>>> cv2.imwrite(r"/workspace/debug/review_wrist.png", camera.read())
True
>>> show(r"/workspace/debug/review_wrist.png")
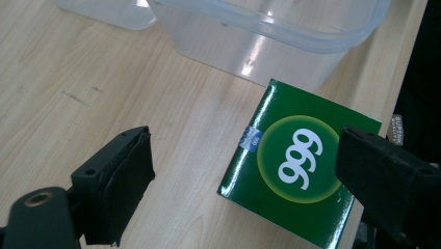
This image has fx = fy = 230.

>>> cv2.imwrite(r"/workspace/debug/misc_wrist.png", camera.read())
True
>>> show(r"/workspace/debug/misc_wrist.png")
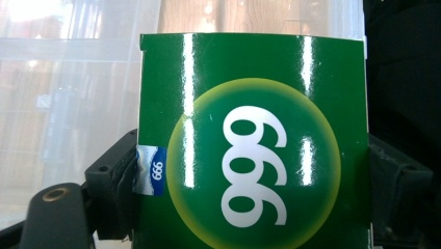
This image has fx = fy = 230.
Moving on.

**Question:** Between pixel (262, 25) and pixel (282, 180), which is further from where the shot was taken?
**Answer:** pixel (262, 25)

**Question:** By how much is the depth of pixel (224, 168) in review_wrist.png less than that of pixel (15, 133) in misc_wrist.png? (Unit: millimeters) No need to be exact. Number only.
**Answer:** 44

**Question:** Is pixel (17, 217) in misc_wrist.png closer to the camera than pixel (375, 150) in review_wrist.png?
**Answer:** No.

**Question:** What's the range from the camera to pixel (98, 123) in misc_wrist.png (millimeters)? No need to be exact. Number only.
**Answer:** 256

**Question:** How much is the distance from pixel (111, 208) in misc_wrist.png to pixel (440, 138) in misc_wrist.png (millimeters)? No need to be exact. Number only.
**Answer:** 309

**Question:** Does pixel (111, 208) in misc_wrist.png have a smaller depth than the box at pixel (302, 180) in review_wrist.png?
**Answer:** Yes.

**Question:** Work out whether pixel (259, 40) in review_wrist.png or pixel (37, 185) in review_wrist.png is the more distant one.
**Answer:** pixel (37, 185) in review_wrist.png

